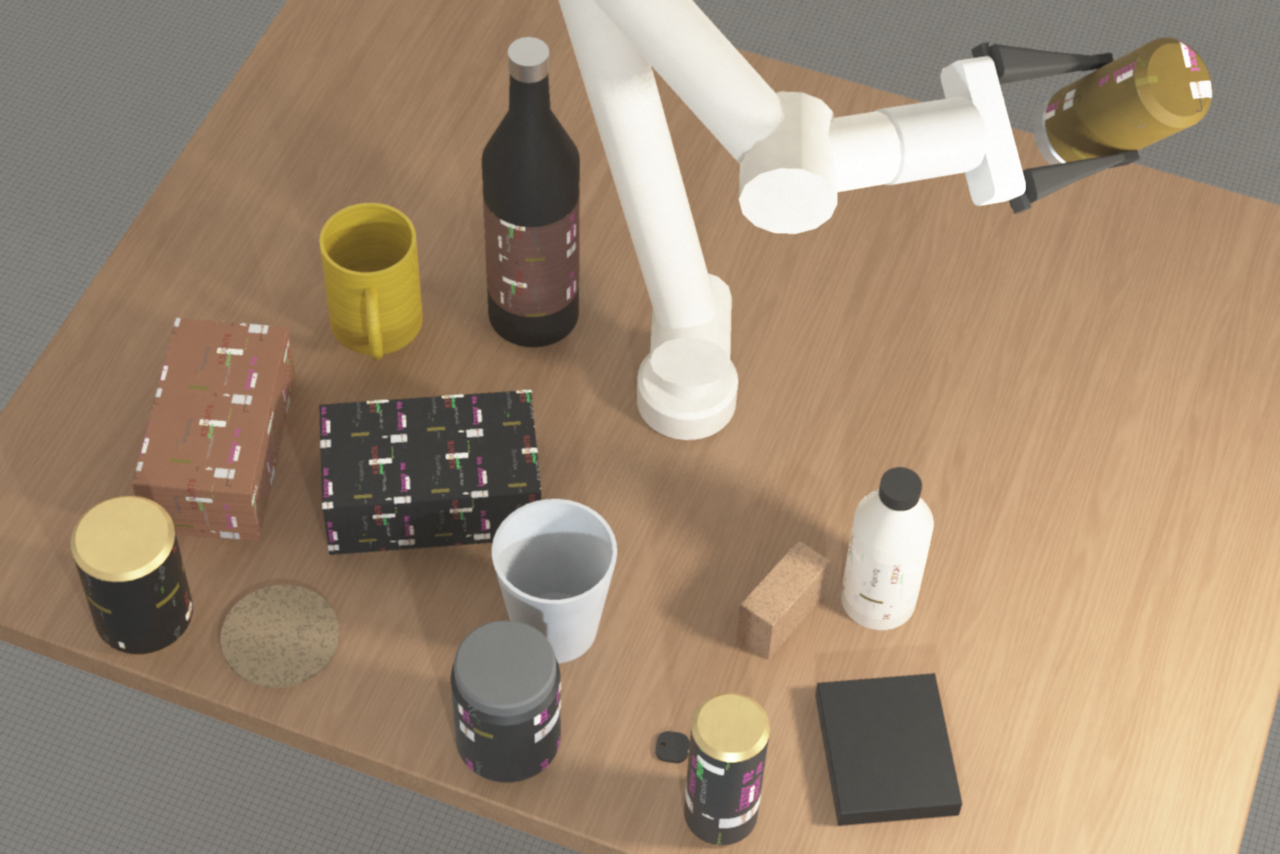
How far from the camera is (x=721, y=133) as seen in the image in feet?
4.814

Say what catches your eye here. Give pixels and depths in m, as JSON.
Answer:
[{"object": "can", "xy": [132, 574], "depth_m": 1.643}, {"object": "key", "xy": [672, 747], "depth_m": 1.690}]

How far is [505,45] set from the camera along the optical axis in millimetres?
2121

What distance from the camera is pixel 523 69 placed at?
1.687m

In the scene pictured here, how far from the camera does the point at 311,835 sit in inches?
97.00

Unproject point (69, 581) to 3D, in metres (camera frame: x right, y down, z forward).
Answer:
(-0.436, 0.118, 1.766)

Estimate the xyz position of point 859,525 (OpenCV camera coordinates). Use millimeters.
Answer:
(160, 72, 1682)

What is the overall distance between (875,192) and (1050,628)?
45.7cm

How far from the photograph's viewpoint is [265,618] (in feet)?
5.729

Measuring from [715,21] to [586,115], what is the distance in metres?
1.188

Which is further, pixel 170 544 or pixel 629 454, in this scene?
pixel 629 454

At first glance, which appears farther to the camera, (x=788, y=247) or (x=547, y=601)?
(x=788, y=247)

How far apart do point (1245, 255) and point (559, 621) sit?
2.374 feet

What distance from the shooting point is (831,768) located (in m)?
1.669

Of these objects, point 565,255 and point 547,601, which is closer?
point 547,601

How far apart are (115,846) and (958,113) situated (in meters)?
1.375

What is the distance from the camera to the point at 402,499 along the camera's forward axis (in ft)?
5.708

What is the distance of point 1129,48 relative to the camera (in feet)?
10.508
